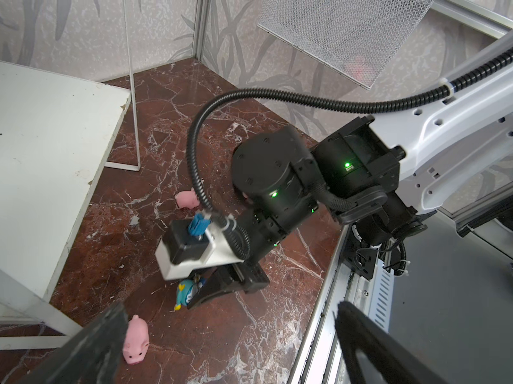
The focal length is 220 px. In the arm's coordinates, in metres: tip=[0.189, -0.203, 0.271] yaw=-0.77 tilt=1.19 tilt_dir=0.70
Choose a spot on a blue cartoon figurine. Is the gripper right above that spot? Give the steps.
Blue cartoon figurine: pixel (189, 287)
Where the gripper would land: (181, 365)
Gap right in the image: about -0.007 m (as if seen from straight overhead; perspective puts the point's pixel right of the landing spot)
Gap up in the image: about 0.072 m
Image right, in the arm's axes = (cos(yaw), sin(yaw)) = (cos(-0.77), sin(-0.77)) = (0.718, -0.696)
Image up, in the arm's axes = (-sin(yaw), cos(yaw)) = (0.696, 0.718)
Move = gap right * image right + gap up * image up = -0.007 * (0.718, -0.696) + 0.072 * (0.696, 0.718) = (0.045, 0.057) m
New position = tip + move = (0.189, -0.203) + (0.045, 0.057) = (0.234, -0.146) m
Distance to move = sqrt(0.045^2 + 0.057^2) = 0.073 m
Lined up (within 0.02 m)? 0.073 >= 0.02, so no
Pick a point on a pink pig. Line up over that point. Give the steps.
Pink pig: pixel (137, 338)
Where the gripper would land: (181, 365)
Gap right in the image: about -0.061 m
Gap up in the image: about 0.024 m
Image right, in the arm's axes = (cos(yaw), sin(yaw)) = (cos(-0.77), sin(-0.77)) = (0.718, -0.696)
Image up, in the arm's axes = (-sin(yaw), cos(yaw)) = (0.696, 0.718)
Move = gap right * image right + gap up * image up = -0.061 * (0.718, -0.696) + 0.024 * (0.696, 0.718) = (-0.027, 0.060) m
New position = tip + move = (0.189, -0.203) + (-0.027, 0.060) = (0.162, -0.143) m
Distance to move = sqrt((-0.027)^2 + 0.060^2) = 0.066 m
Lined up already (within 0.02 m)? 0.066 >= 0.02, so no
